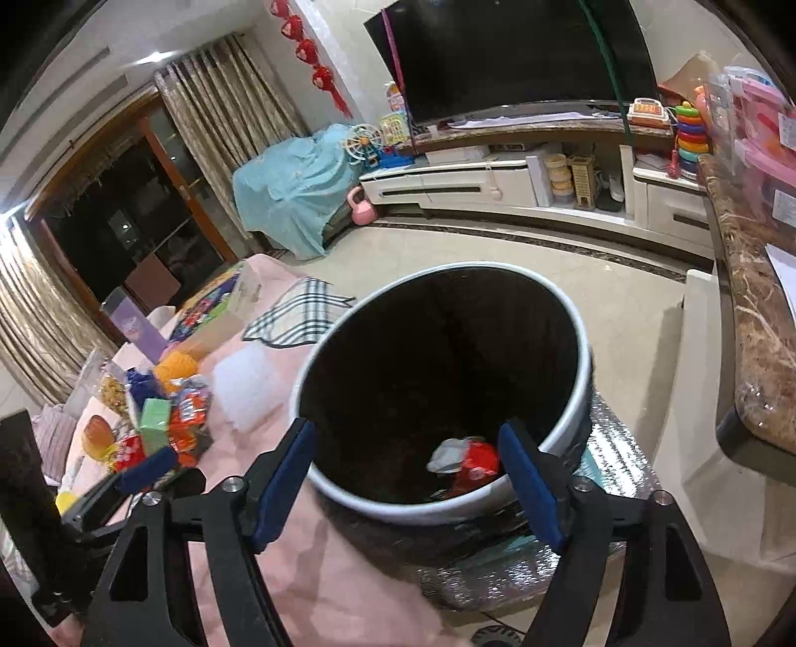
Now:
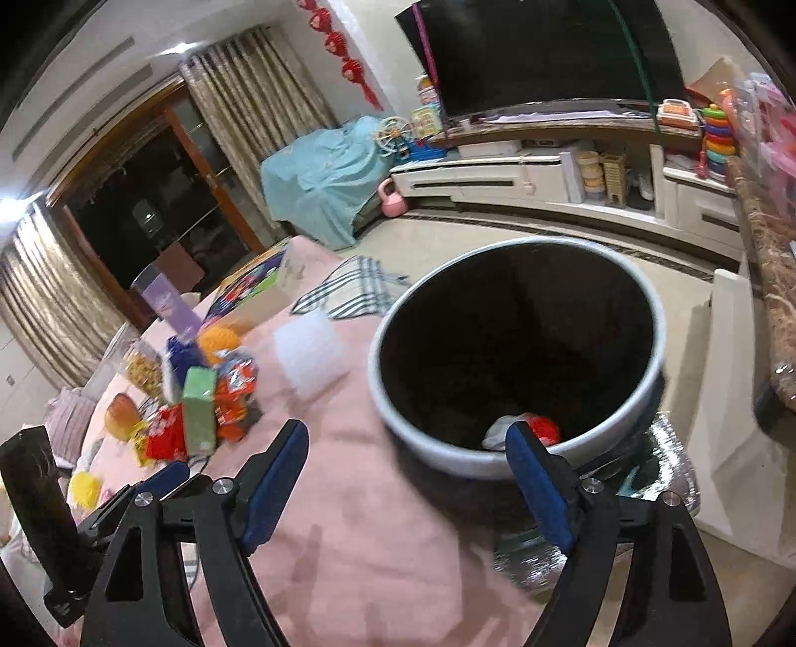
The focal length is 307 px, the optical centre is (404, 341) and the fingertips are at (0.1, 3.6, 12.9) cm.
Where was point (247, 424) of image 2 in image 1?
[198, 452]
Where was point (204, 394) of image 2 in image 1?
[159, 424]
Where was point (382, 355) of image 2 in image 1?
[305, 390]
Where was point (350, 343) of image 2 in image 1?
[285, 374]
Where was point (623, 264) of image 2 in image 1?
[551, 287]
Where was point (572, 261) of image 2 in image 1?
[502, 286]
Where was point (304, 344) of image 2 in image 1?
[243, 376]
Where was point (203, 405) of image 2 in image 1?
[159, 434]
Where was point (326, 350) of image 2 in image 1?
[263, 382]
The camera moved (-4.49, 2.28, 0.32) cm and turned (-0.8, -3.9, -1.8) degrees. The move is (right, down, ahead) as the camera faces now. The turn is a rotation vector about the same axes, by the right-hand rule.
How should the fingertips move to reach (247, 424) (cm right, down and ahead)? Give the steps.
Match in image 1: (198, 452)
Lens distortion: too large to triangulate
Depth: about 27.3 cm
Right of the camera: about -15.9 cm
Down from the camera: about 8.4 cm
From the fingertips = (right, down, depth) - fingertips = (-15.9, 8.4, 27.3) - (0.1, 3.6, 12.9) = (-16.0, 4.8, 14.4) cm
Is that point where the fingertips would close? no
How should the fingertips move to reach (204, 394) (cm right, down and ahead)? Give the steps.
Match in image 1: (159, 424)
Lens distortion: too large to triangulate
Depth: about 24.1 cm
Right of the camera: about -18.9 cm
Down from the camera: about 5.0 cm
From the fingertips = (right, down, depth) - fingertips = (-18.9, 5.0, 24.1) - (0.1, 3.6, 12.9) = (-19.0, 1.4, 11.2) cm
Is that point where the fingertips would close? no
